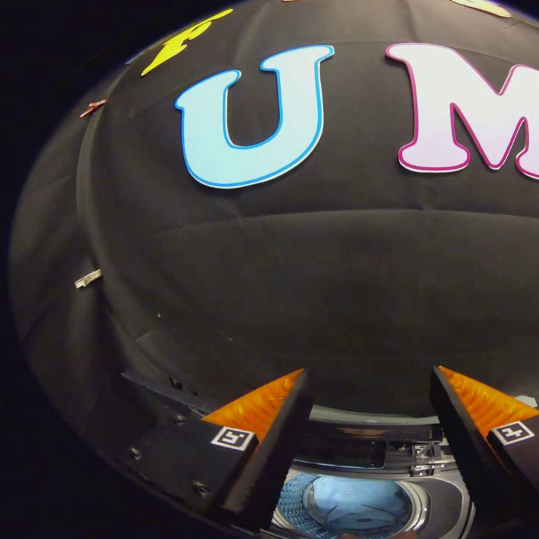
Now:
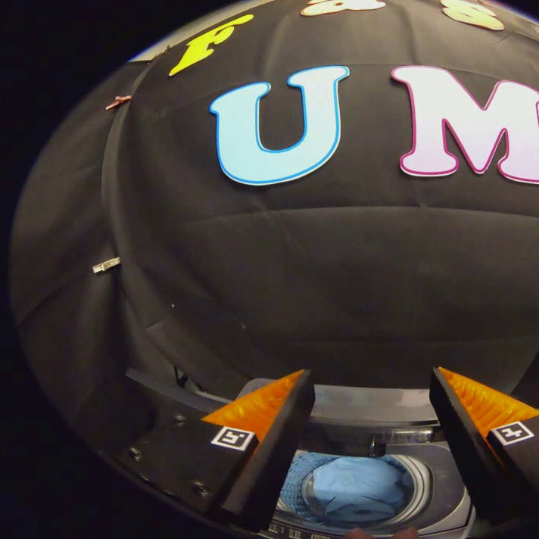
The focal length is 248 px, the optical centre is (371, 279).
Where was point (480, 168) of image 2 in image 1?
[495, 163]
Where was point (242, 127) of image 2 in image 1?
[209, 122]
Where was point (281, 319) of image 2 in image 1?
[269, 333]
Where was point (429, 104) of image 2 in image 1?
[433, 86]
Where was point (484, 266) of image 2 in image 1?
[495, 276]
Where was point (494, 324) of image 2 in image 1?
[502, 335]
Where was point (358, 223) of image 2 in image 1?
[349, 230]
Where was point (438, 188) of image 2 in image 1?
[445, 187]
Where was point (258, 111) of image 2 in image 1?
[226, 103]
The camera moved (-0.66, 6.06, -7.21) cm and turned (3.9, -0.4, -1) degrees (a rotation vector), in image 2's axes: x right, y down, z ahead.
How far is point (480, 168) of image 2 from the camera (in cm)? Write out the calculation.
Match in image 1: (495, 163)
Lens distortion: too large to triangulate
Depth ≈ 41.1 cm
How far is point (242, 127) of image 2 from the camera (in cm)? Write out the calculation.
Match in image 1: (209, 122)
Lens distortion: too large to triangulate
Depth ≈ 37.6 cm
